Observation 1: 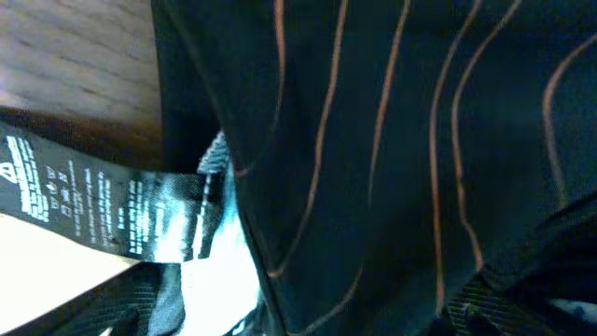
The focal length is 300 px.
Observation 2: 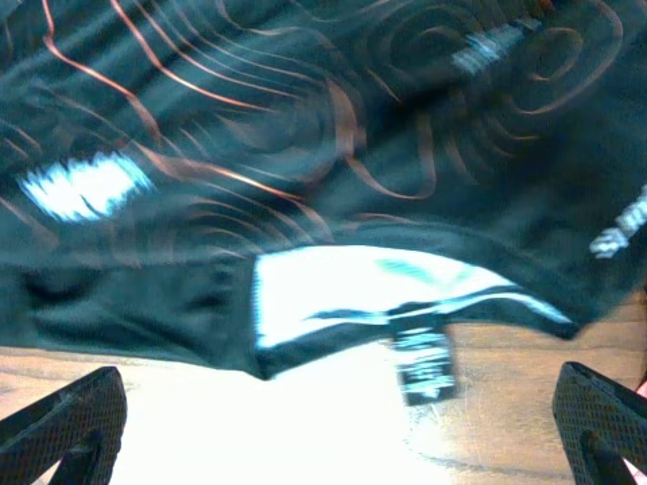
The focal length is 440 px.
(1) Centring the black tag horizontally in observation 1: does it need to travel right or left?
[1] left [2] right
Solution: [2]
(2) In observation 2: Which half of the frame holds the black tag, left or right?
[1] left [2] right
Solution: [2]
